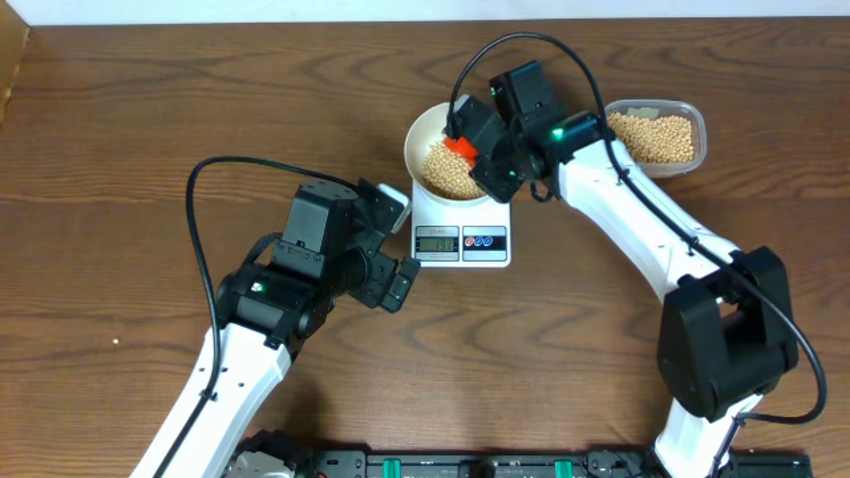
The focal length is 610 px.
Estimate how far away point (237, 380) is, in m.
0.47
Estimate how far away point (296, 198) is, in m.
0.54
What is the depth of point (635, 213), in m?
0.52
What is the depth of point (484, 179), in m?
0.77
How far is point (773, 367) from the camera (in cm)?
48.3
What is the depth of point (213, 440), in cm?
44.5
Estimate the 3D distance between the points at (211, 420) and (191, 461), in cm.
3.1
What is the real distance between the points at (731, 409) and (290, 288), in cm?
39.0
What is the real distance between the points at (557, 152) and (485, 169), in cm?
18.6
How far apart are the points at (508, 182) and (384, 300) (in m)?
0.23
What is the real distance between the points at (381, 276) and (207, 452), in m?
0.27
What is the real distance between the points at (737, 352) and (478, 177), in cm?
37.6
